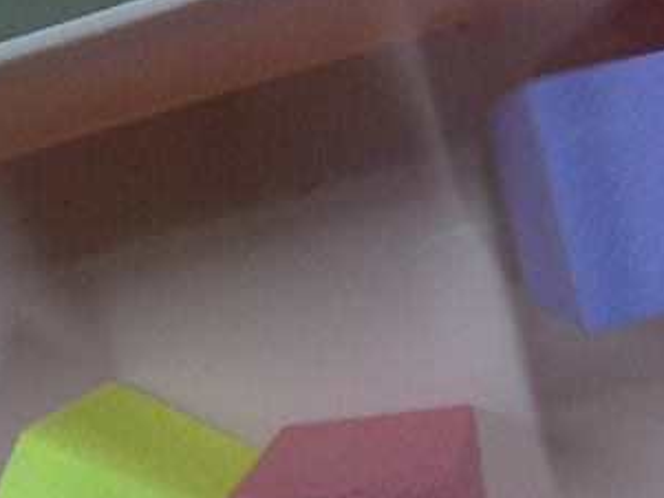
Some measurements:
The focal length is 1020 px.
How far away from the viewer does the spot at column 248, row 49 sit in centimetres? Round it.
27

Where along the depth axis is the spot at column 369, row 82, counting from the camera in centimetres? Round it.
31

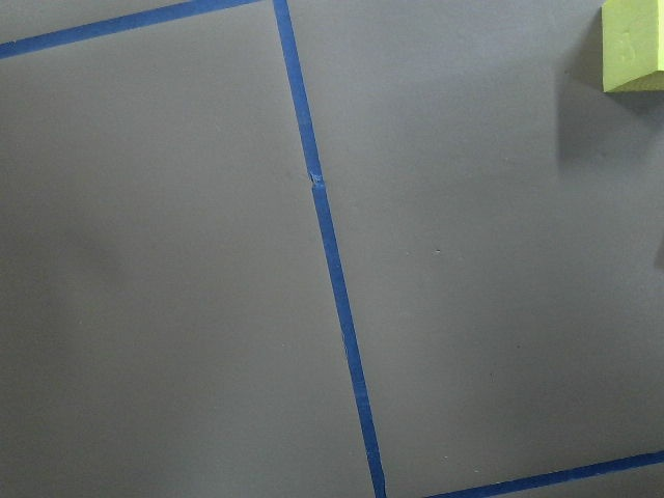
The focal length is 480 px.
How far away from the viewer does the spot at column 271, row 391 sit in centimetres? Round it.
37

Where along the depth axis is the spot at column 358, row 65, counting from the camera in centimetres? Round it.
34

